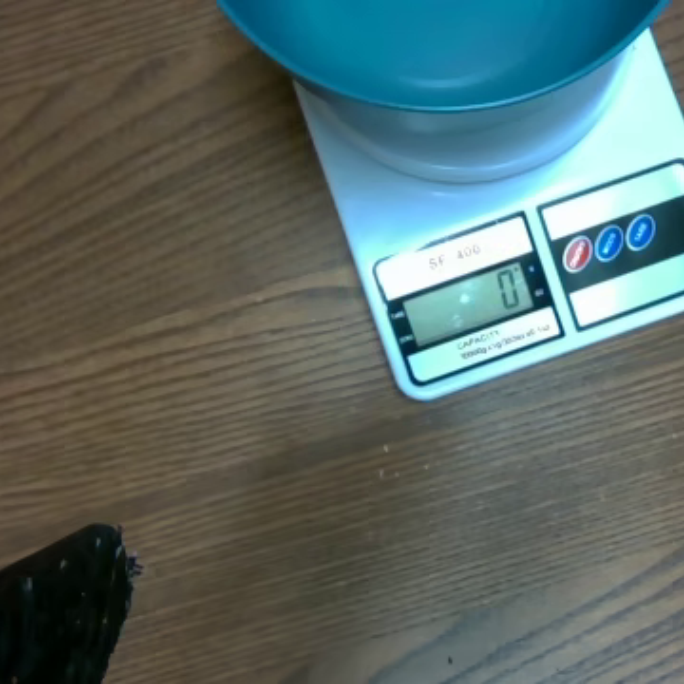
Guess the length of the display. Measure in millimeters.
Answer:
approximately 51 mm
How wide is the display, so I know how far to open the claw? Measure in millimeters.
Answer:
approximately 19 mm
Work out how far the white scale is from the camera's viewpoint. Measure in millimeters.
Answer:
approximately 260 mm
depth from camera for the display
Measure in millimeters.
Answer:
approximately 259 mm
